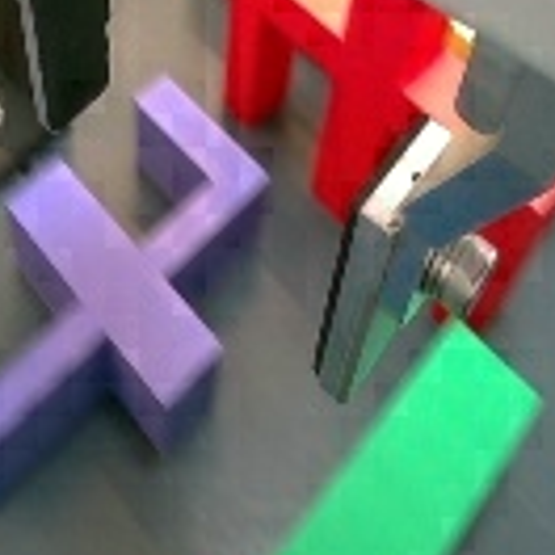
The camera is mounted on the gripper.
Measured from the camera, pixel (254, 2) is 0.310 metres away.
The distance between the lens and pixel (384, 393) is 0.285 metres.
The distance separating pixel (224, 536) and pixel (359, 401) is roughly 0.073 metres.
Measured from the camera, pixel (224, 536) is 0.243 metres away.
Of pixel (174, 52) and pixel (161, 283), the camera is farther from pixel (174, 52).
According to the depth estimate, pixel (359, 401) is 0.280 metres from the camera.
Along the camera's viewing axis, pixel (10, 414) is 0.220 metres out.
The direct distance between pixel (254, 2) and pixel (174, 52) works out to 0.077 metres.
